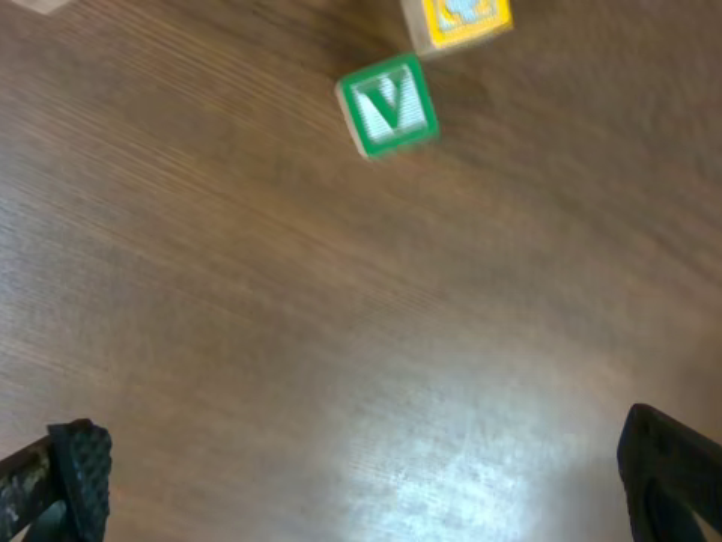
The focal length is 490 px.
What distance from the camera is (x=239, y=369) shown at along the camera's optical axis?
23.7 cm

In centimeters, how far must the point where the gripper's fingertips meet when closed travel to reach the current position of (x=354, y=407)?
15.8

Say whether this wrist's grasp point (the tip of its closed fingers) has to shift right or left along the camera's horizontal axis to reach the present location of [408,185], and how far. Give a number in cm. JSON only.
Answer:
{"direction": "right", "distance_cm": 2.4}

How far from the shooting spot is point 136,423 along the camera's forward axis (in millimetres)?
240

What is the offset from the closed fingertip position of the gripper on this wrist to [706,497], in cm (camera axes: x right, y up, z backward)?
(5.0, 0.3, 2.8)

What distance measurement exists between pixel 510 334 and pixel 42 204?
0.739 feet

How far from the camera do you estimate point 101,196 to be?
0.209m

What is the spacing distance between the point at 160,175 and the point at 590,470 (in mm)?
272

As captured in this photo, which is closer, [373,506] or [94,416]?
[94,416]

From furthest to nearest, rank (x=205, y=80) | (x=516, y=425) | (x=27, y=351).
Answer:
(x=516, y=425) > (x=27, y=351) > (x=205, y=80)

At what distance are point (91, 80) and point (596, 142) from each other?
0.221 m

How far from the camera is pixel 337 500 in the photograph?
0.264m

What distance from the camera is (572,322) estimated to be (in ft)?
0.814

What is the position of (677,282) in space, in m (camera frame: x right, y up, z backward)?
(0.159, -0.006, -0.247)

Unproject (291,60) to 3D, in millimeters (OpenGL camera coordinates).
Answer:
(-29, 87, -202)

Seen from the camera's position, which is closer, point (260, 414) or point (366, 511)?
point (260, 414)

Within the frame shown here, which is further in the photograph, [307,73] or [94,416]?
[94,416]

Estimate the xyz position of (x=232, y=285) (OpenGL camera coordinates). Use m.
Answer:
(-0.060, -0.007, -0.226)

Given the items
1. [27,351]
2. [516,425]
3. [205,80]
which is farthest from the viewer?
[516,425]

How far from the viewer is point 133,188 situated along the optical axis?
210 millimetres

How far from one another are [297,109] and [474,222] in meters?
0.095

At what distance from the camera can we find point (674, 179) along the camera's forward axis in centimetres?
23.3

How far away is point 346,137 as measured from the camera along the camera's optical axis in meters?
0.213

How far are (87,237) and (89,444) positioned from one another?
15.8 centimetres

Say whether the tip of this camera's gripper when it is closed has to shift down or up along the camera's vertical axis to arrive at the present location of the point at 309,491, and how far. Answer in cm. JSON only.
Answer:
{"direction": "down", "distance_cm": 8.4}

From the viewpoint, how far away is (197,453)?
9.76 inches

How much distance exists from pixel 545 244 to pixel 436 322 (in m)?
0.064
